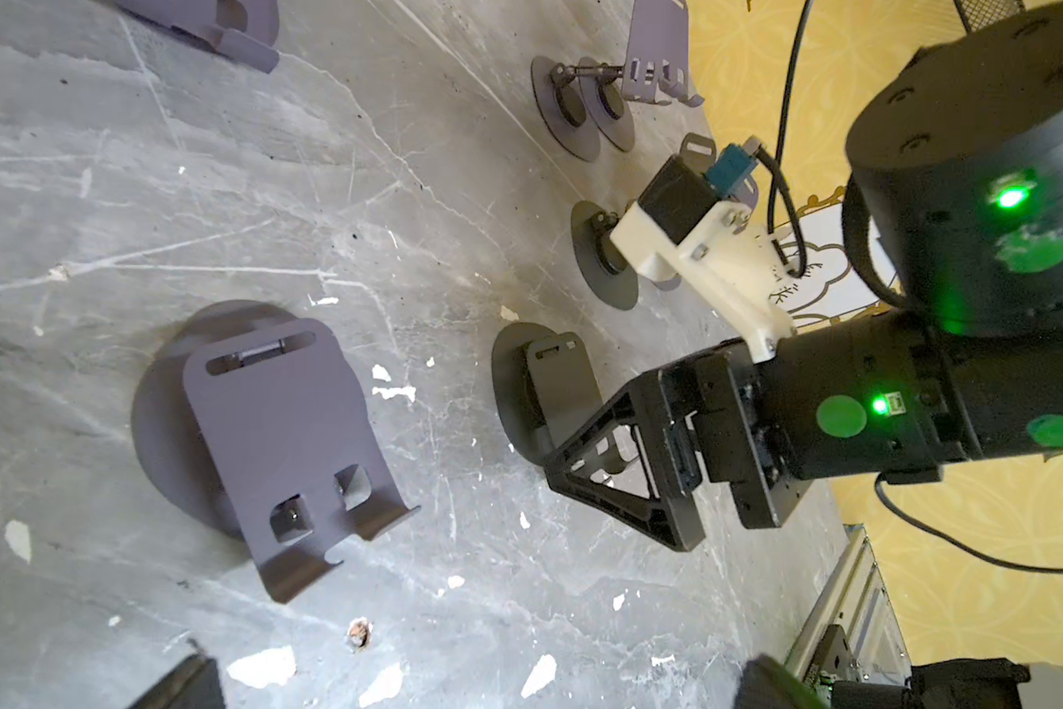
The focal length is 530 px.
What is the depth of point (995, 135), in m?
0.125
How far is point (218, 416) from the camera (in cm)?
17.2
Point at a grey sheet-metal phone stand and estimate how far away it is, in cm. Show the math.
Pixel: (252, 427)
Endpoints: (185, 326), (337, 543)
Span in the image = sqrt((337 - 185)**2 + (543 - 326)**2) = 265 px
Real span ~ 9.0 cm
Depth = focal length * real span / span in the image = 530 * 9.0 / 265 = 18.0 cm
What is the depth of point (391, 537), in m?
0.225
